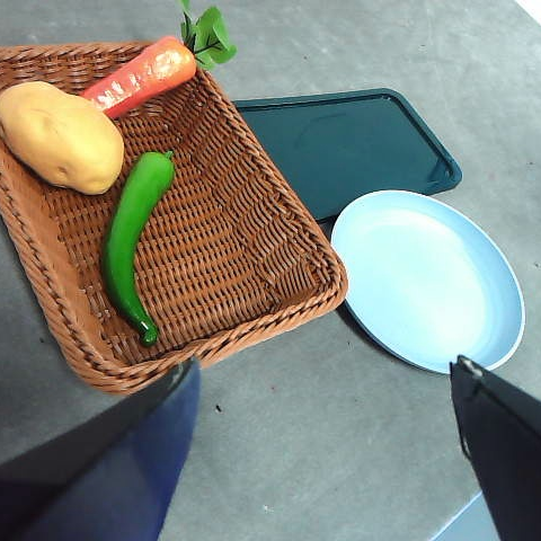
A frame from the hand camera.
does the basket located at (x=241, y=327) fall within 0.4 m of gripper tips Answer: Yes.
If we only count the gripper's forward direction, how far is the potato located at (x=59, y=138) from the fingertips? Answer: 0.246 m.
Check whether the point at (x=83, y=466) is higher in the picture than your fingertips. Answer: No.
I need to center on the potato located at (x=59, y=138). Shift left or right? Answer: Left.
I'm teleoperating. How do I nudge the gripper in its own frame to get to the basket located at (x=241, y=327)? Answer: Left: 0.055 m, down: 0.078 m and forward: 0.182 m.
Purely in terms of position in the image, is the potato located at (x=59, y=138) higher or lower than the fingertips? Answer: Higher.
